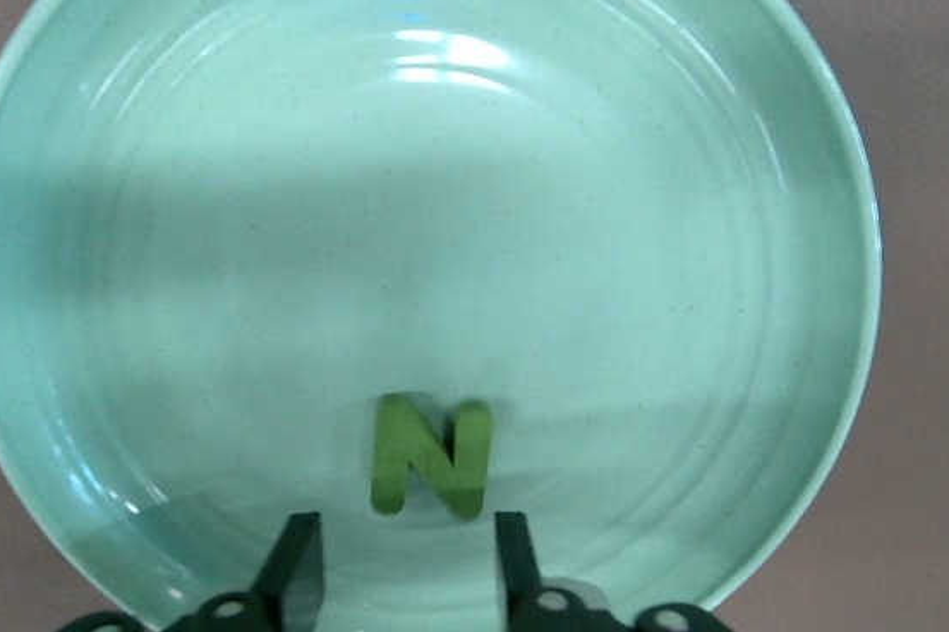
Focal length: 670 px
(1) Please report the up or down distance, in the wrist camera image, between the gripper's pointing line and the pale green plate at pixel (314, 151). (in mm)
Solution: Up by 95 millimeters
(2) What is the lateral distance, with direction, from the gripper tips to the pale green plate at pixel (314, 151) in mm?
Solution: Left by 20 millimeters
